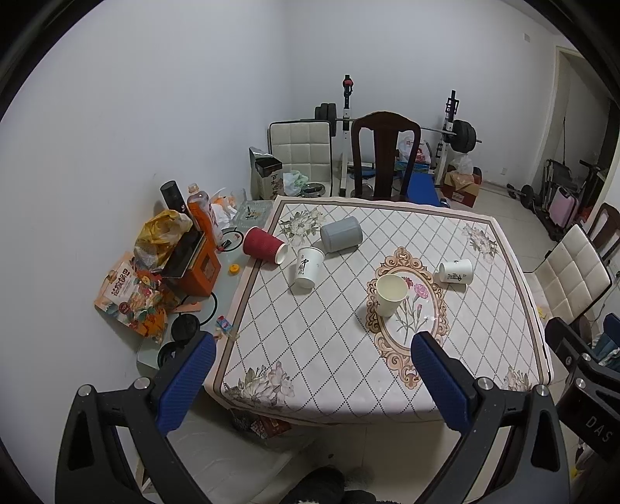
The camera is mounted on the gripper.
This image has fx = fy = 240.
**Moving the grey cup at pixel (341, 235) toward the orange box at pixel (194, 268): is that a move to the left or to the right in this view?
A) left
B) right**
A)

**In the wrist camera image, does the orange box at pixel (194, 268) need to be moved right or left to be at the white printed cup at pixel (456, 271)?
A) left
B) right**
B)

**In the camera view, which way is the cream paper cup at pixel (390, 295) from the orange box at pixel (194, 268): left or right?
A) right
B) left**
A)

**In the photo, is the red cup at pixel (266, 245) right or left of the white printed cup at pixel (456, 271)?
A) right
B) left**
B)

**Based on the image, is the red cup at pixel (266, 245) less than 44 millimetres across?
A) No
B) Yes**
A)

